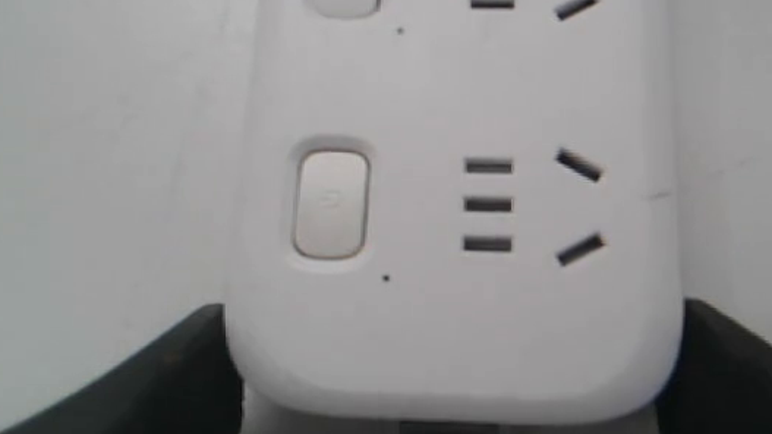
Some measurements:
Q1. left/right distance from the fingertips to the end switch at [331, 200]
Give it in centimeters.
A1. Probably 1.8 centimeters to the left.

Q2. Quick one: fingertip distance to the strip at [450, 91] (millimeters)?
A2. The strip at [450, 91] is 49 millimeters away.

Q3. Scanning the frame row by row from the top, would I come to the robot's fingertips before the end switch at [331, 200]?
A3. No.

